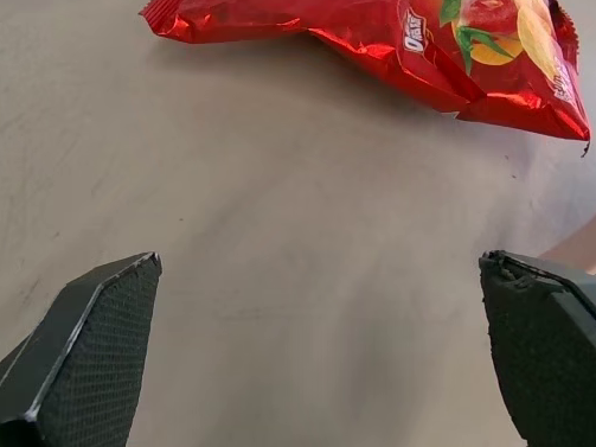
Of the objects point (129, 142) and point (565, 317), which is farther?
point (129, 142)

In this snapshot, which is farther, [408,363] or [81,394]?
[408,363]

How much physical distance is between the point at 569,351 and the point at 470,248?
131 millimetres

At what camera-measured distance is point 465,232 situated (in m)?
0.201

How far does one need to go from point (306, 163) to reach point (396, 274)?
6.1cm

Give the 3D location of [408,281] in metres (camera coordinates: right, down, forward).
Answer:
(0.042, 0.022, 0.180)

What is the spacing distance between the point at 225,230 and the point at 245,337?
42 mm

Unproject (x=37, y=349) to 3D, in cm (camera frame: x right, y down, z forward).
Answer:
(-3.5, 1.7, 6.1)

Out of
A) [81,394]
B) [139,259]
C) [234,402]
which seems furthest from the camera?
[234,402]

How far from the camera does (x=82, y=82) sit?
0.200m

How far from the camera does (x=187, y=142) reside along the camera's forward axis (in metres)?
0.194

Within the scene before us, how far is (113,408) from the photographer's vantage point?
7.2 centimetres

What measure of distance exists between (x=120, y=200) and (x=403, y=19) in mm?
140

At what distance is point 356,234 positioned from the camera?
0.187 meters

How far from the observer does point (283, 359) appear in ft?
0.494

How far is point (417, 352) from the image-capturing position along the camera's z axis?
0.532 feet

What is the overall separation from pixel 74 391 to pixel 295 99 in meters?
0.185

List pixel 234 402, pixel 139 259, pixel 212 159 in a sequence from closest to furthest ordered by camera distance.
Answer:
pixel 139 259 → pixel 234 402 → pixel 212 159

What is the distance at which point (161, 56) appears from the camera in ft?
0.721

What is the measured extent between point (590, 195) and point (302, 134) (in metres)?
0.142

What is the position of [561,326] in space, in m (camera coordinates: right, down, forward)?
(0.040, 0.016, 0.072)

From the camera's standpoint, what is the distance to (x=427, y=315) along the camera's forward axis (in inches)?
6.78

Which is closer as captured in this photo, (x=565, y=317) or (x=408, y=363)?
(x=565, y=317)
